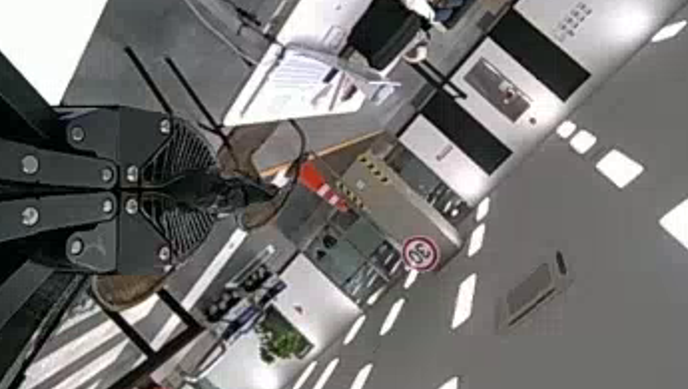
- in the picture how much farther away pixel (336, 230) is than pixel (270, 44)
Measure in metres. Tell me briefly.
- By about 8.72 metres.
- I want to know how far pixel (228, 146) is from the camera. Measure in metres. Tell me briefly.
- Approximately 1.92 metres.
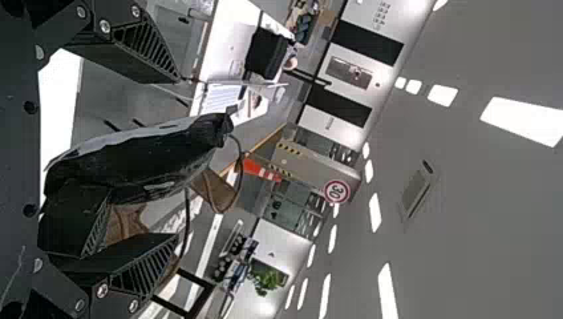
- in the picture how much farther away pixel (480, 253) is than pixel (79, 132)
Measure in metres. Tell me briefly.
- By about 0.74 metres.
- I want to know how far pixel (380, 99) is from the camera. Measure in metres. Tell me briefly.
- Approximately 8.47 metres.
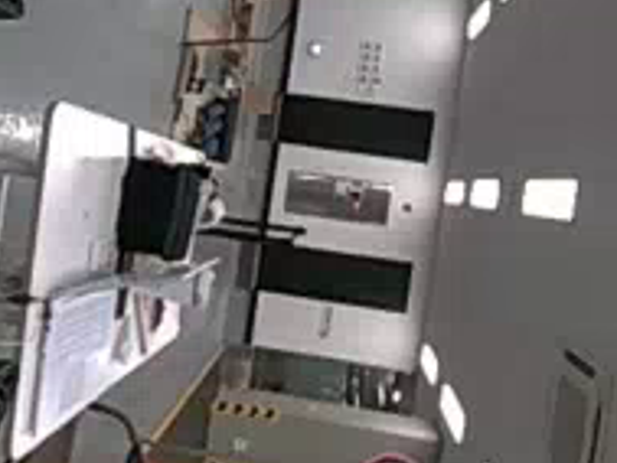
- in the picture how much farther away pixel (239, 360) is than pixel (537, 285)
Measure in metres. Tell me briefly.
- By about 3.82 metres.
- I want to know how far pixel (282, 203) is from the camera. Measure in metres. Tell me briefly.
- Approximately 8.91 metres.
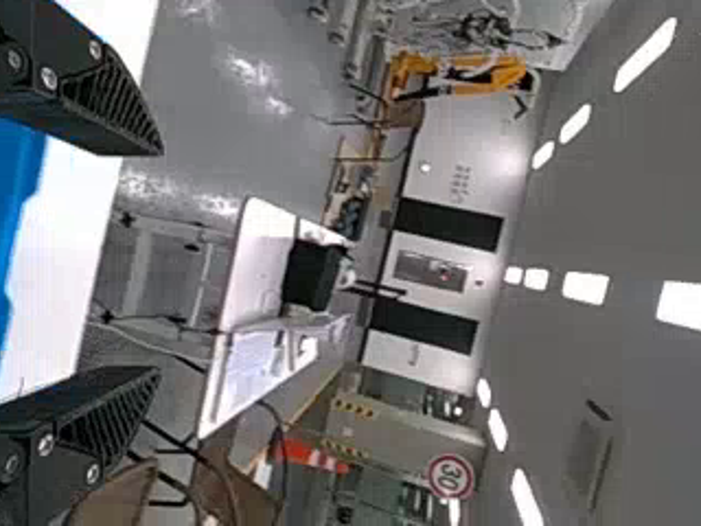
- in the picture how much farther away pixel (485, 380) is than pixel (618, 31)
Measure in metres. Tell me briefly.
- By about 2.86 metres.
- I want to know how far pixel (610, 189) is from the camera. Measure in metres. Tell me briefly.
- Approximately 4.80 metres.
